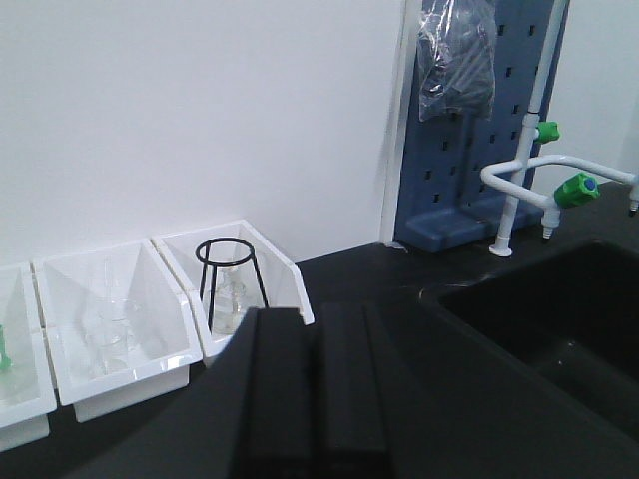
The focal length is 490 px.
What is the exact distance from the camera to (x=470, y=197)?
3.541 feet

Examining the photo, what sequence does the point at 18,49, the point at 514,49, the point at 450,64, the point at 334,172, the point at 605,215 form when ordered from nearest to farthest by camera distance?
the point at 18,49 → the point at 450,64 → the point at 334,172 → the point at 514,49 → the point at 605,215

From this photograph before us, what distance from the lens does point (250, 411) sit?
0.261ft

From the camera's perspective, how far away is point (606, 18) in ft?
3.707

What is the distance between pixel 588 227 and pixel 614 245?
86 mm

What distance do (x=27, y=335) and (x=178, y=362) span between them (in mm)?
164

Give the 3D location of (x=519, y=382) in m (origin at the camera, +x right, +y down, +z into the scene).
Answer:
(0.280, 0.216, 0.660)

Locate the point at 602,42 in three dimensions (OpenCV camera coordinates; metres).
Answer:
(0.687, -0.415, 1.159)

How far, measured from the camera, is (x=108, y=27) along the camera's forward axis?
2.017ft

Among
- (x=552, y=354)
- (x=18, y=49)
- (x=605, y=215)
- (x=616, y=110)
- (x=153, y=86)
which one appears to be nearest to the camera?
(x=18, y=49)

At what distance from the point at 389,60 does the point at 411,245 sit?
35.8 cm

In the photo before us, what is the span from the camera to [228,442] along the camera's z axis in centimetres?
6.9

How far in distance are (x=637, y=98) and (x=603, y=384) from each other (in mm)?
788

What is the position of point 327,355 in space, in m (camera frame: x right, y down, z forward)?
(0.004, 0.026, 0.093)

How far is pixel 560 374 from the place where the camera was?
1058 mm

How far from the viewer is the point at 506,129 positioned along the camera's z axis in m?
1.054

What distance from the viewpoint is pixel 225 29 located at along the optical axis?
69.2 cm

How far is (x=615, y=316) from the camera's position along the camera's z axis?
1.052 metres

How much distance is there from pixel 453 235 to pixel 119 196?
0.608 metres

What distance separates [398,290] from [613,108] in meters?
0.885

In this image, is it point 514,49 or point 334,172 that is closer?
point 334,172

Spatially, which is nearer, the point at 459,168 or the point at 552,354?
the point at 459,168
